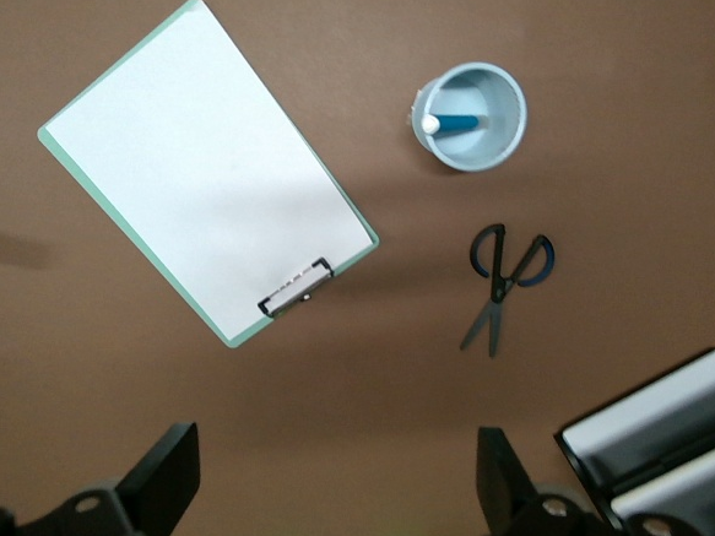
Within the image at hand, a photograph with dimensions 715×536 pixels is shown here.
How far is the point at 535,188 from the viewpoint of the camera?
0.517m

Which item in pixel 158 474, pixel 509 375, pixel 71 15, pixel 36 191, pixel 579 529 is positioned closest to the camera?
pixel 579 529

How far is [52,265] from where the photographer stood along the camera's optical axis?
1.775 feet

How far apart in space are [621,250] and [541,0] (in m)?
0.286

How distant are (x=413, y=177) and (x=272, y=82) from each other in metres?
0.176

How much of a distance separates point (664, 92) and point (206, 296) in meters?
0.548

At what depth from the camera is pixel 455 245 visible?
1.758 feet

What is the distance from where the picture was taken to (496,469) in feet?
0.406

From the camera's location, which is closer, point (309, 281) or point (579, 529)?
point (579, 529)

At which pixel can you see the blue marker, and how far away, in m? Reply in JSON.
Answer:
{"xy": [455, 123], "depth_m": 0.438}

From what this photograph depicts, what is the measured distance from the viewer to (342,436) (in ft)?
1.993

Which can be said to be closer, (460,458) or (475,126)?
(475,126)

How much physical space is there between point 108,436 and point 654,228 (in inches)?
27.88

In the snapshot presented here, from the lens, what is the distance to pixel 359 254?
0.537 m

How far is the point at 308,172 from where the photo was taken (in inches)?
20.08

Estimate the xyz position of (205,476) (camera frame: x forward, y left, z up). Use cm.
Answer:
(62.4, 19.8, -27.3)

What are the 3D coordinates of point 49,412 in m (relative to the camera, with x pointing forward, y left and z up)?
(0.596, 0.381, -0.179)

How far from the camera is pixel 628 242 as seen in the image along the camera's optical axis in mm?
535
